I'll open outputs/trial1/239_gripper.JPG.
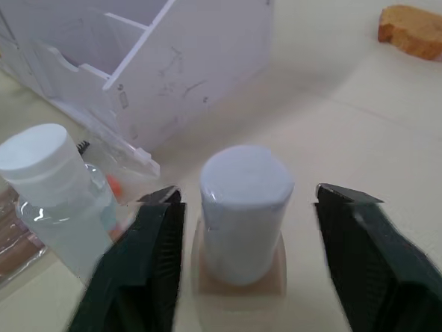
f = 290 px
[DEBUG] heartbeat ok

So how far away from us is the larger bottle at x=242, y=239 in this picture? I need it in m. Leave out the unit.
0.075

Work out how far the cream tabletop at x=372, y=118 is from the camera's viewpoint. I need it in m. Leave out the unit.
0.247

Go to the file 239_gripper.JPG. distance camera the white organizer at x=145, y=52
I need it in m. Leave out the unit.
0.186

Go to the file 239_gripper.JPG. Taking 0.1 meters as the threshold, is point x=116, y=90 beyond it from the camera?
yes

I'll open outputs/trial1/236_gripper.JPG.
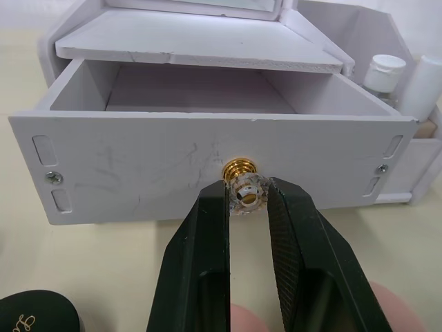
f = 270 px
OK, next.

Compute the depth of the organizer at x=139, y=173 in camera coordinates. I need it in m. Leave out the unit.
0.102

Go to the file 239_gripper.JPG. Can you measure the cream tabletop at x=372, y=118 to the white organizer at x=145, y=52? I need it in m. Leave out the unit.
0.190

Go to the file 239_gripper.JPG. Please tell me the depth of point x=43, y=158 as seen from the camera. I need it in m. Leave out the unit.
0.084

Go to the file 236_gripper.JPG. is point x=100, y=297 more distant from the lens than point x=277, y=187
yes

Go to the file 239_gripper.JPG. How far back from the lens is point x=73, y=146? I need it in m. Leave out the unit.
0.094

